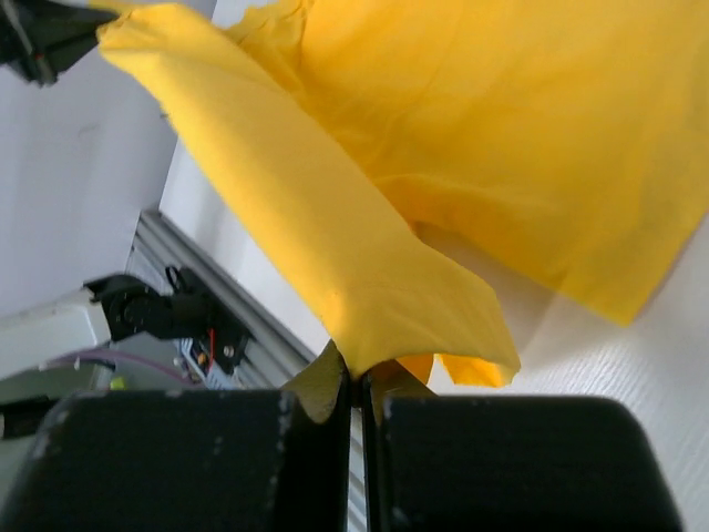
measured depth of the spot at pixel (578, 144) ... 0.304 m
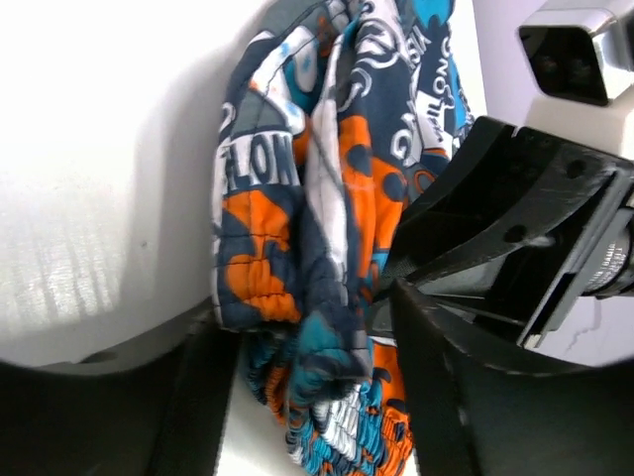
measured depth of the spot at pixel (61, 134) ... 0.105 m
